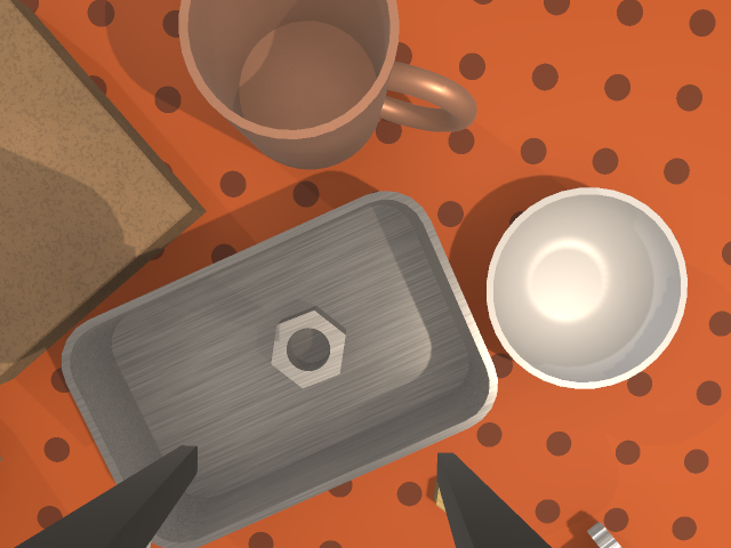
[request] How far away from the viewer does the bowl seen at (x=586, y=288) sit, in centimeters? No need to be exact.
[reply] Around 28cm.
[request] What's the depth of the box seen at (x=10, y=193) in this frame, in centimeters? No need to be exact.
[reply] Around 24cm.
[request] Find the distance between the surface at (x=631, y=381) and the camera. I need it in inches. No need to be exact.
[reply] Around 11in.
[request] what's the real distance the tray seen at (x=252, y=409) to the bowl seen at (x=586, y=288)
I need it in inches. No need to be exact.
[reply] Around 7in.
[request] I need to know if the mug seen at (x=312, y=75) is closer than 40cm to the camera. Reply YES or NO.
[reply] YES.
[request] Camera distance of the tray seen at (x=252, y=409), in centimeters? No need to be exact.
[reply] Around 28cm.
